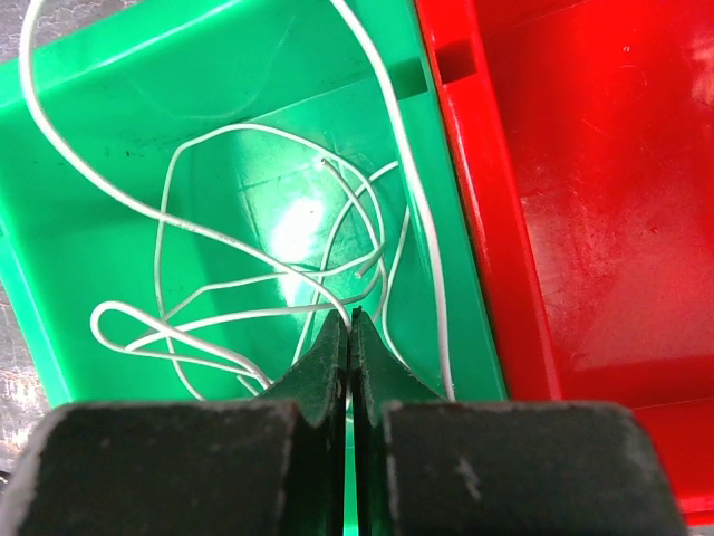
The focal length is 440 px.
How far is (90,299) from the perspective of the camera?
0.127 m

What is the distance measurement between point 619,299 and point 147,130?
16.9 cm

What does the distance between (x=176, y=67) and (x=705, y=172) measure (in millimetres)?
162

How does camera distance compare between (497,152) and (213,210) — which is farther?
(213,210)

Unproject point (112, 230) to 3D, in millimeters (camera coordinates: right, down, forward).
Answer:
(-79, -12, 141)

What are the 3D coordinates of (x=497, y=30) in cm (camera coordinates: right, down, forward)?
(4.7, -7.9, 14.4)

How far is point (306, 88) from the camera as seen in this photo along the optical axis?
0.480 ft

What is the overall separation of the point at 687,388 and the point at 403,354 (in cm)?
10.1

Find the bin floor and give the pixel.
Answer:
[67, 168]

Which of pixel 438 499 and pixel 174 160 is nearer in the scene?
pixel 438 499

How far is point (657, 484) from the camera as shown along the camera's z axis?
0.030m

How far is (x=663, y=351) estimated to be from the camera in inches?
5.99

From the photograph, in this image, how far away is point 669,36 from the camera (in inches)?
5.35

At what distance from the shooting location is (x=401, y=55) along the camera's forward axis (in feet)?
0.276

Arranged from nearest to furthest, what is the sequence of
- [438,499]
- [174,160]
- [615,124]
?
[438,499]
[615,124]
[174,160]

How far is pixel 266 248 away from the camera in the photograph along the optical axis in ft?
0.567

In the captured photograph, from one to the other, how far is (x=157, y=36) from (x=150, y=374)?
0.324 ft

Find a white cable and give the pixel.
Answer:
(432,247)

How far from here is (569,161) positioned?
148 millimetres
